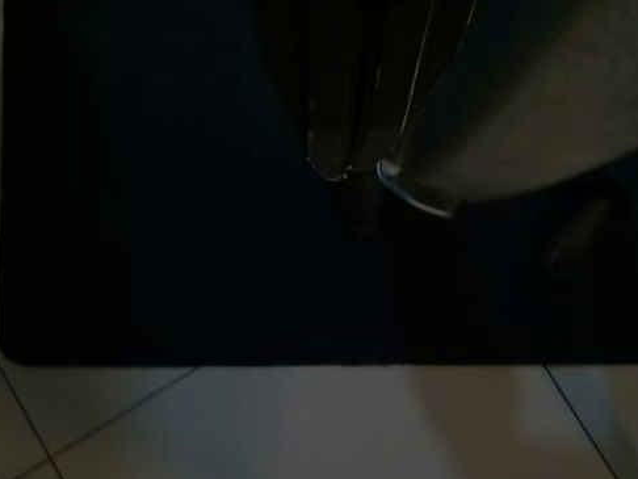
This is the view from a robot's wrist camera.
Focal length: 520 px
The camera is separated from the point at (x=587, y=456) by 68.0 centimeters.
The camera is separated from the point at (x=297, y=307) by 68.6 centimeters.
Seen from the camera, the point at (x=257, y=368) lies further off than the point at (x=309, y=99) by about 61.6 centimeters.
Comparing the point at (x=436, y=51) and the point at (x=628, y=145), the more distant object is the point at (x=628, y=145).
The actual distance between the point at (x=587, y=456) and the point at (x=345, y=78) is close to 75.8 centimeters.
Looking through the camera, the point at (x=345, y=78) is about 7.3 centimeters away.
